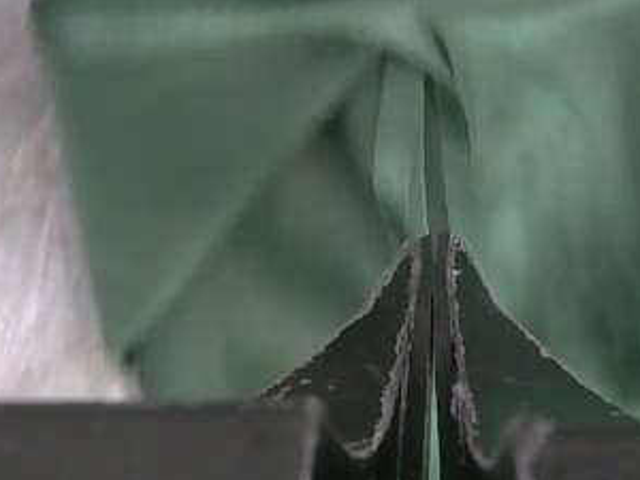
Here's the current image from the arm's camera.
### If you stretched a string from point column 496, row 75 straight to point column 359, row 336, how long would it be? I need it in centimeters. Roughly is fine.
12

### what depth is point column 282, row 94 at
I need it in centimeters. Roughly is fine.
19

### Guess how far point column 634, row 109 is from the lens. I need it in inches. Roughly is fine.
9

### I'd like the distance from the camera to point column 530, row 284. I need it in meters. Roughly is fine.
0.24

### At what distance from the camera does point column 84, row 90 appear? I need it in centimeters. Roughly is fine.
18

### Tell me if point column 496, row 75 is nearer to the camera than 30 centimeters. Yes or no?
Yes.

